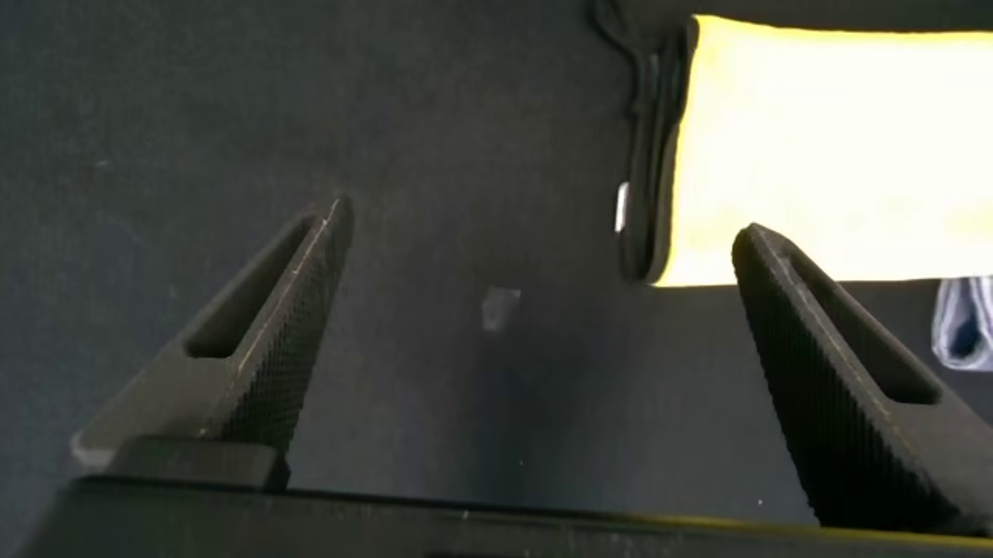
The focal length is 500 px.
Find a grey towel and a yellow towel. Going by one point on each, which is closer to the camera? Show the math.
Grey towel: at (964, 307), depth ≈ 35.9 cm
Yellow towel: at (835, 137), depth ≈ 29.7 cm
Comparison: 29.7 < 35.9
Answer: yellow towel
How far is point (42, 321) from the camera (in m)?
0.23
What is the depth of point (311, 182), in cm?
24.4
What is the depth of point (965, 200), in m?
0.33
